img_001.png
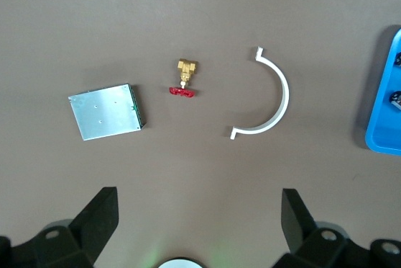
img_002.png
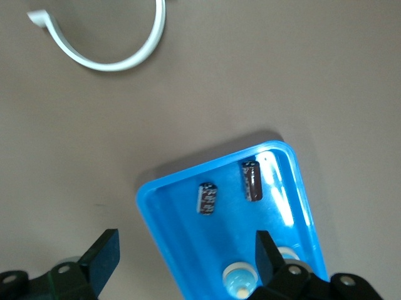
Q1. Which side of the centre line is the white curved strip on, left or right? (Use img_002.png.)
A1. Left.

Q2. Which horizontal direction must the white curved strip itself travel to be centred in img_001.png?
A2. Left.

